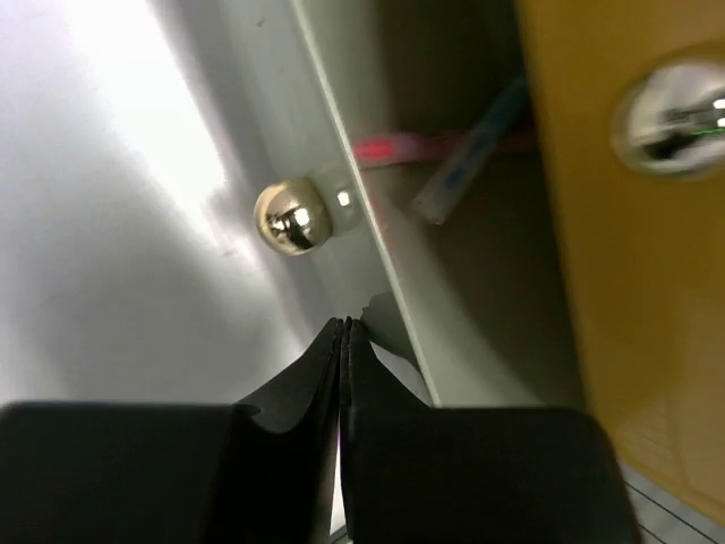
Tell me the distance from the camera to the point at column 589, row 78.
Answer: 3.5 inches
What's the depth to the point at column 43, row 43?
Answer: 5.8 inches
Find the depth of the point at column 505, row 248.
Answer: 7.3 inches
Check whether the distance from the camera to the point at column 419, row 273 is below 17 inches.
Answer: Yep
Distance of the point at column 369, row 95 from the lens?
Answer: 6.5 inches
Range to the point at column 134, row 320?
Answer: 6.8 inches
